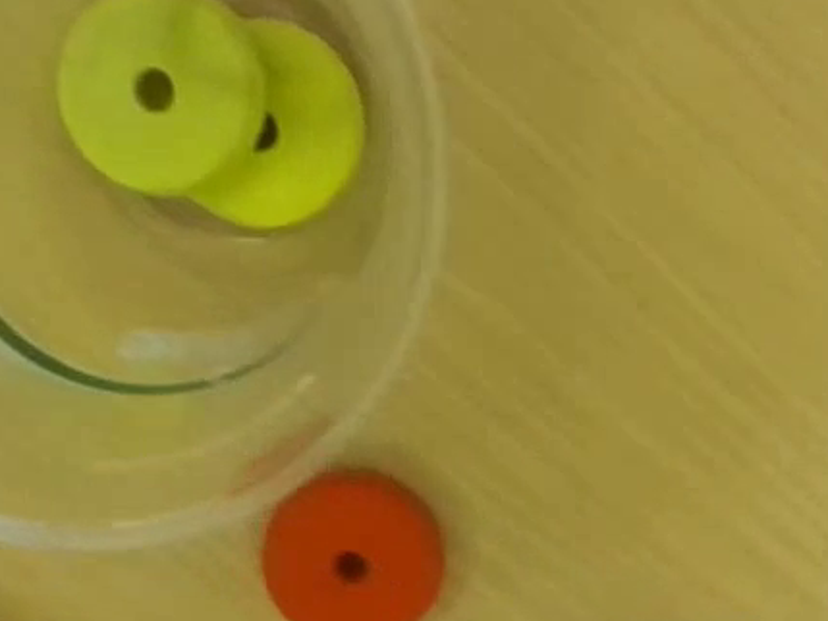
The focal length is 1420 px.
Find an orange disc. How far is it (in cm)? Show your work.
Pixel: (350, 554)
Edges: (263, 559), (442, 559)
Size in the image = 442 - 263 = 179 px
Physical size ~ 3.7 cm
Depth = focal length * physical size / size in the image = 1420 * 3.7 / 179 = 29.4 cm
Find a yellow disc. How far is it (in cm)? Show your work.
Pixel: (161, 85)
Edges: (74, 141), (245, 27)
Size in the image = sqrt((245 - 74)**2 + (141 - 27)**2) = 206 px
Physical size ~ 3.7 cm
Depth = focal length * physical size / size in the image = 1420 * 3.7 / 206 = 25.5 cm
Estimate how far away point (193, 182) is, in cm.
25.6
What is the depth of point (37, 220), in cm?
27.8
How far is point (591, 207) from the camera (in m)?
0.271
